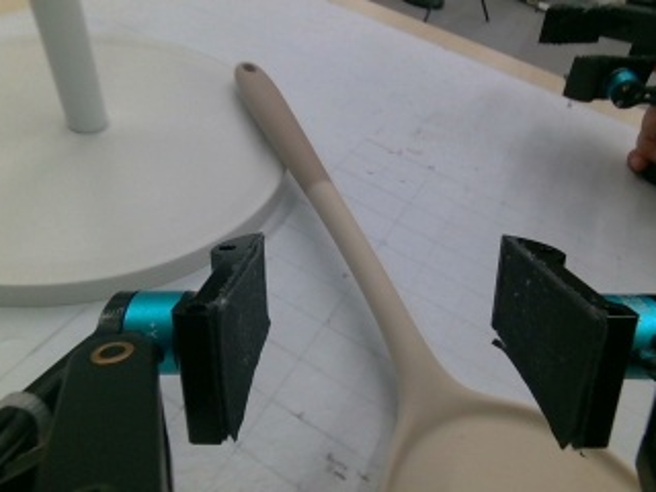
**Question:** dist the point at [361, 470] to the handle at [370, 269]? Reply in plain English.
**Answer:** A straight line from the point at [361, 470] to the handle at [370, 269] would be 77 millimetres long.

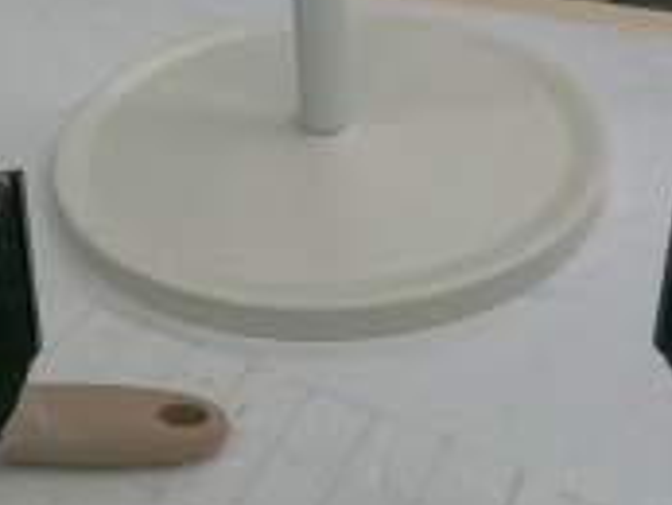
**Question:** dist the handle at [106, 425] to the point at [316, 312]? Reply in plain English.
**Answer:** A straight line from the handle at [106, 425] to the point at [316, 312] would be 68 millimetres long.

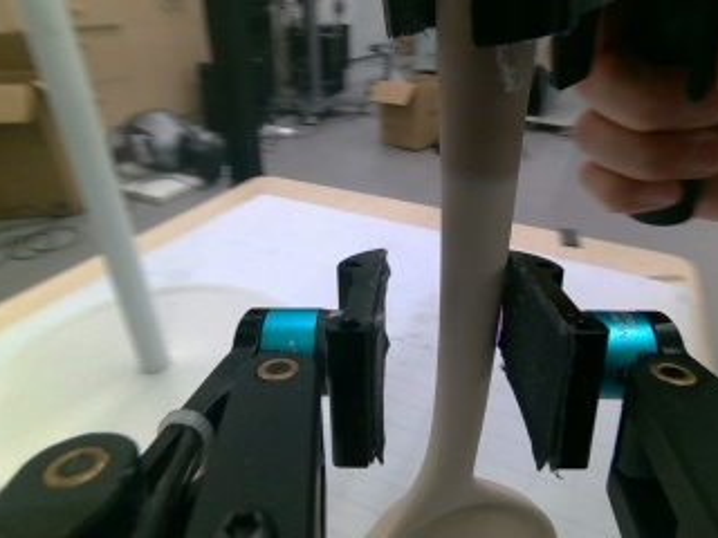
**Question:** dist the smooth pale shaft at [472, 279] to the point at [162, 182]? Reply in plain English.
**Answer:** A straight line from the smooth pale shaft at [472, 279] to the point at [162, 182] would be 2591 millimetres long.

